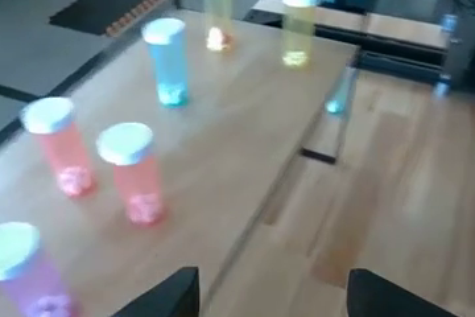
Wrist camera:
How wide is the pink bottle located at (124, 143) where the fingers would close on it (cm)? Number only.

2.4

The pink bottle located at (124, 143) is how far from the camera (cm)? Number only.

22.2

